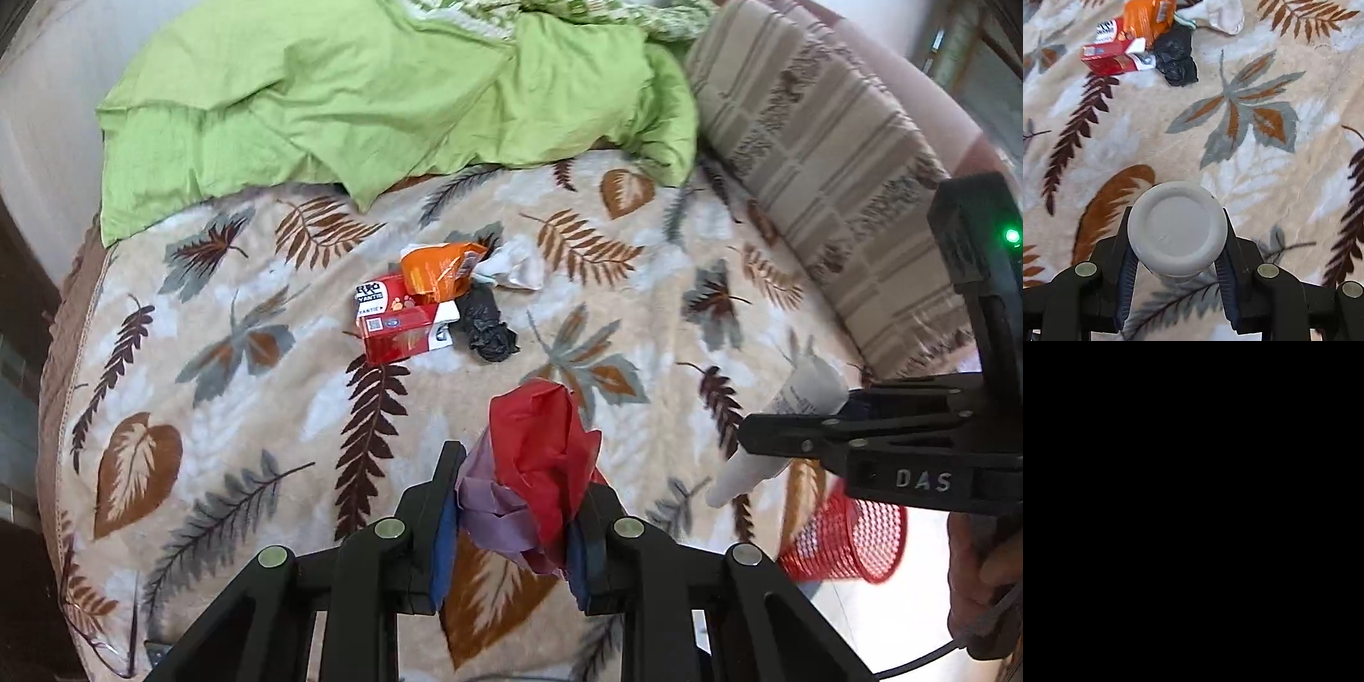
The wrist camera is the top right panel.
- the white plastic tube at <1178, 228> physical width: 3.0 cm.
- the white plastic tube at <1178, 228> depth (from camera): 8.1 cm.
